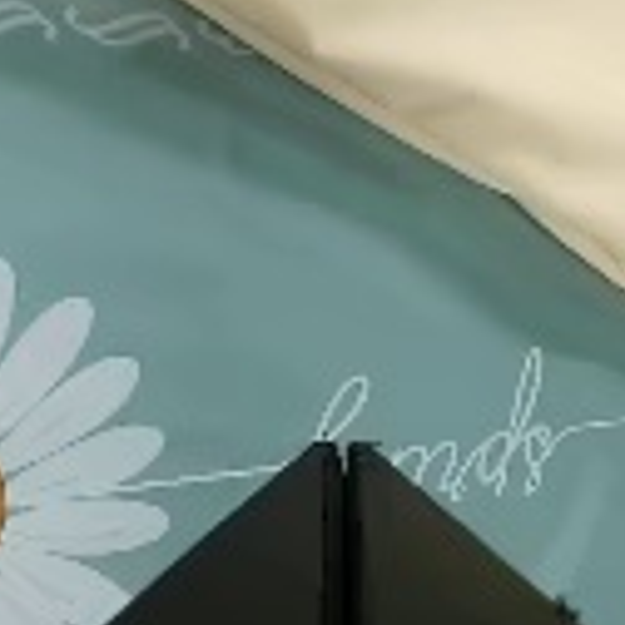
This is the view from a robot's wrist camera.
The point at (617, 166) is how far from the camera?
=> 383mm
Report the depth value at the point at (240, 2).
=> 317mm
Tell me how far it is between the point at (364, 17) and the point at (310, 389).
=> 106mm
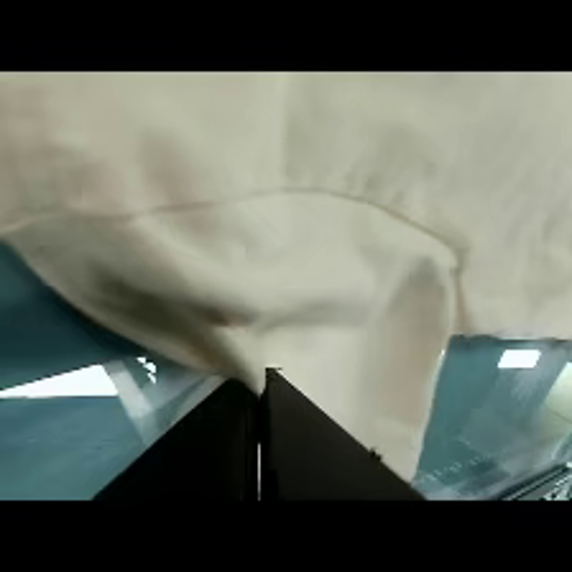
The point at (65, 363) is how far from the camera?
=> 148mm
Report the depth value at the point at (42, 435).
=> 154mm
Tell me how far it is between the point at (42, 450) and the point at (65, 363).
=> 26mm
